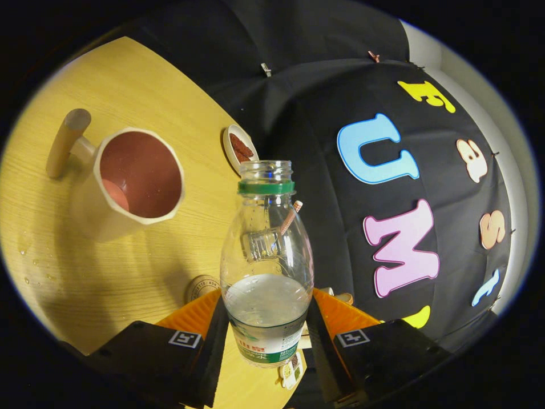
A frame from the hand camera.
Say whether the spot at (362, 307) sits closer to the lens than the spot at (189, 296) does. Return a boolean. false
Need to know if the spot at (318, 88) is further from the camera than the spot at (277, 188). Return a boolean. true
Please identify which of the spot at (359, 299) and the spot at (161, 231) is nearest the camera. the spot at (161, 231)
Does the spot at (185, 284) lie beyond 10 centimetres of the camera? Return a boolean. true
Estimate how far the spot at (362, 307) lies from the spot at (185, 284) in the physical scene. 65.0 centimetres
